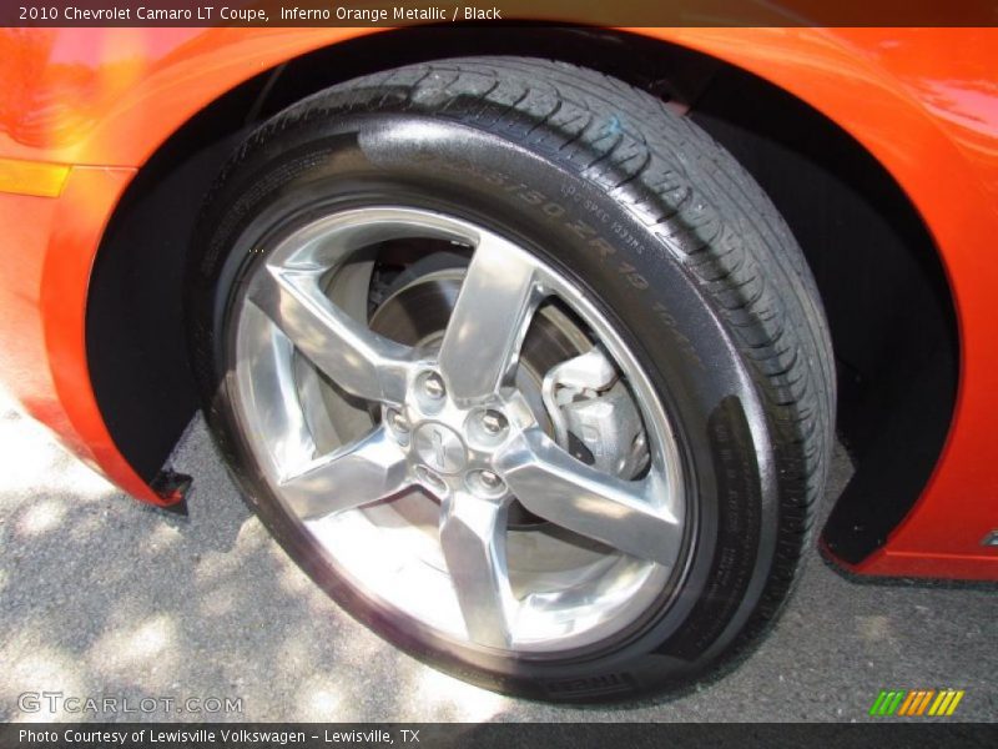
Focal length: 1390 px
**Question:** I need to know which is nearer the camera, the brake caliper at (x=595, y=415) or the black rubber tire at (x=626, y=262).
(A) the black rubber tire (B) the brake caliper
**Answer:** A

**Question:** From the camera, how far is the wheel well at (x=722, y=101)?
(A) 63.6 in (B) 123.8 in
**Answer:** A

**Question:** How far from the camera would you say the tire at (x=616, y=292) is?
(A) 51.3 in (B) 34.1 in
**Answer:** A

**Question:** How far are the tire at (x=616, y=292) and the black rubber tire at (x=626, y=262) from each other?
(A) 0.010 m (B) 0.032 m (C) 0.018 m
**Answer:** B

